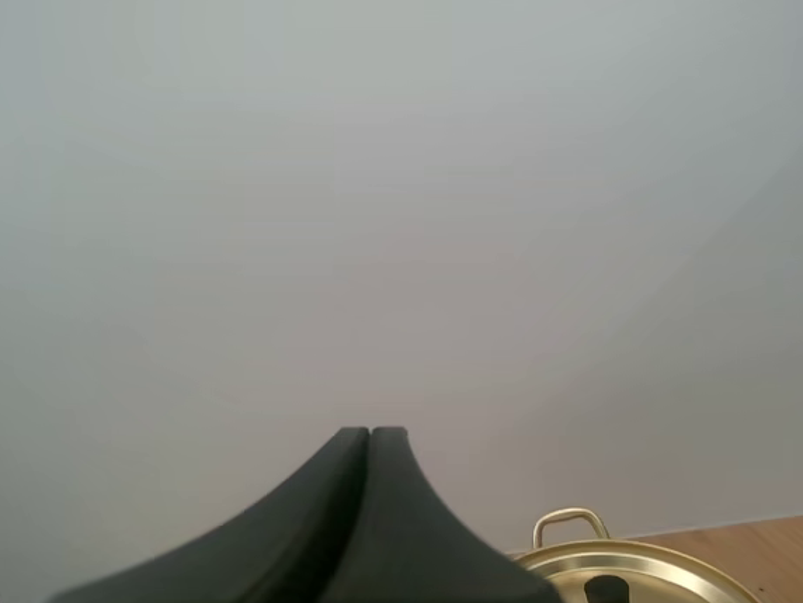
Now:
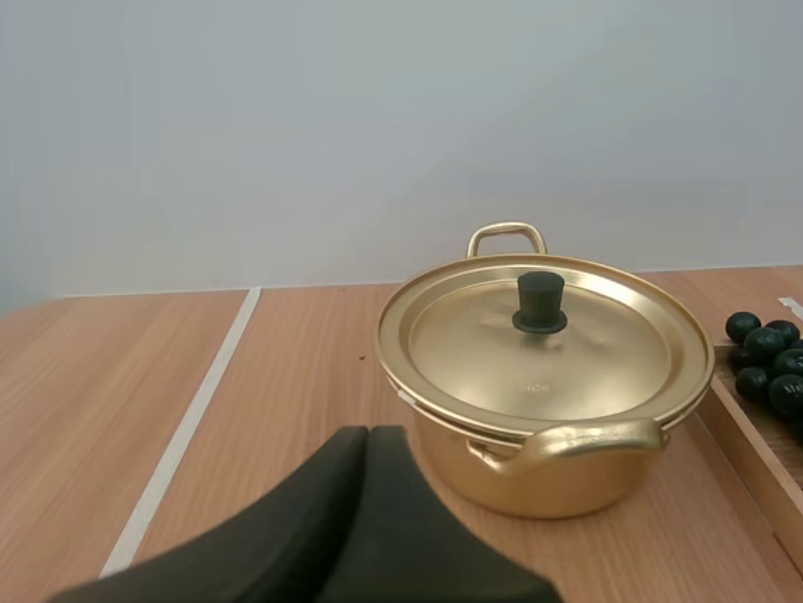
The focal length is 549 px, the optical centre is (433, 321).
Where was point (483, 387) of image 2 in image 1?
out of view
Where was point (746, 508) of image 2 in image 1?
out of view
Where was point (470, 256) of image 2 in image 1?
[536, 547]
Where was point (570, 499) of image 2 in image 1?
out of view
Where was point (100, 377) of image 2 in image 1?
out of view
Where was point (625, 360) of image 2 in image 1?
out of view
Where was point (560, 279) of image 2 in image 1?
[625, 583]
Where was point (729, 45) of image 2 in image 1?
[735, 323]
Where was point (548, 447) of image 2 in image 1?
out of view
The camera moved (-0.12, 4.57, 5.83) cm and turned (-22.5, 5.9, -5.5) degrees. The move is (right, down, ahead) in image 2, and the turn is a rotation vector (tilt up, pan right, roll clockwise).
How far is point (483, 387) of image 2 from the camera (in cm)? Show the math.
In image 1: out of view, so can't triangulate
Depth by eye ~ 24.8 cm
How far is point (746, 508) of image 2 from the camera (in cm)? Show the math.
In image 1: out of view, so can't triangulate
Depth by eye ~ 27.1 cm
